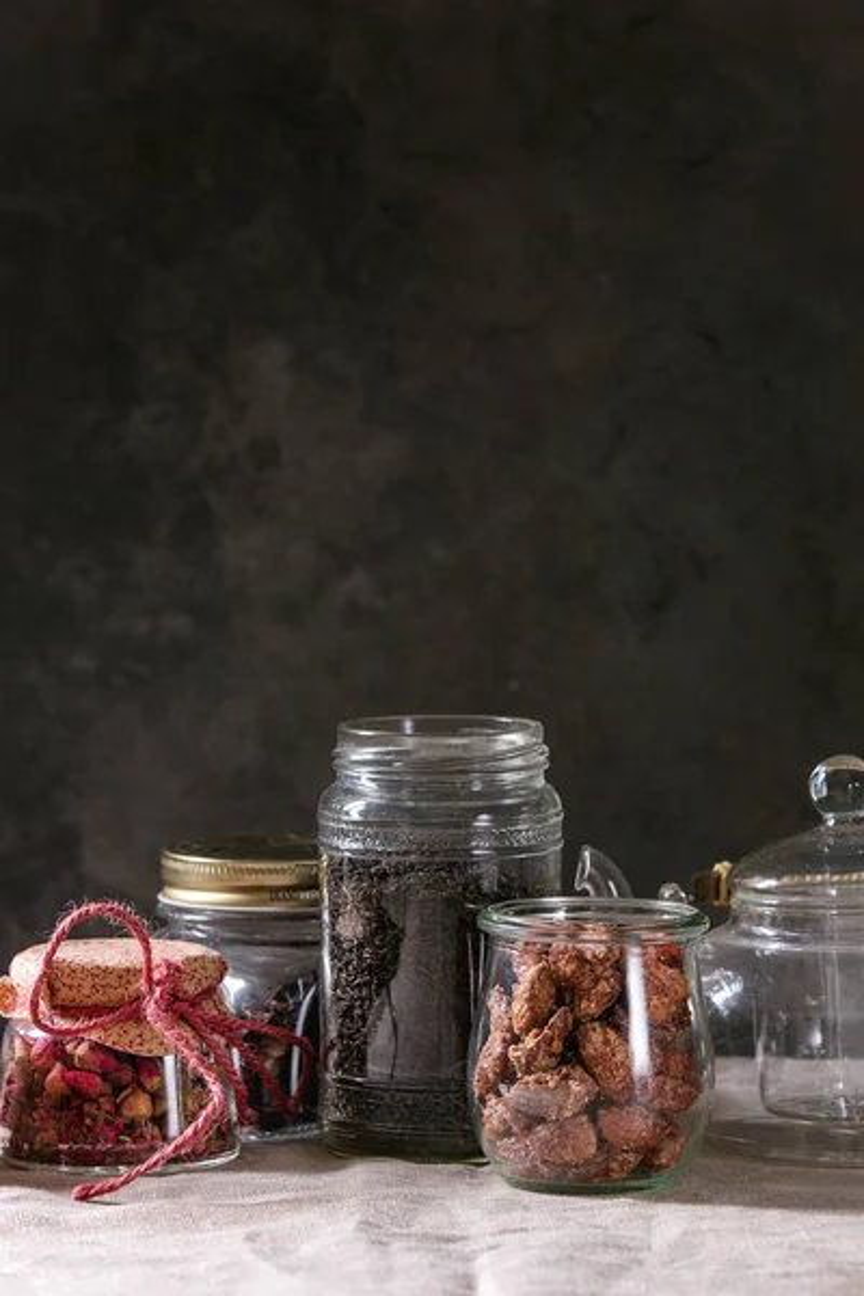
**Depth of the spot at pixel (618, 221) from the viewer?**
117.8 centimetres

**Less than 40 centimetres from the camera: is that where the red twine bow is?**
No

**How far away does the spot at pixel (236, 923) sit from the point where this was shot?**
107.4 centimetres

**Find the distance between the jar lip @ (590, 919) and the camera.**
99.7 centimetres

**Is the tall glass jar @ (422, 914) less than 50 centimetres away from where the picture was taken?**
No

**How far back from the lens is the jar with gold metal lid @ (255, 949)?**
107.5 centimetres

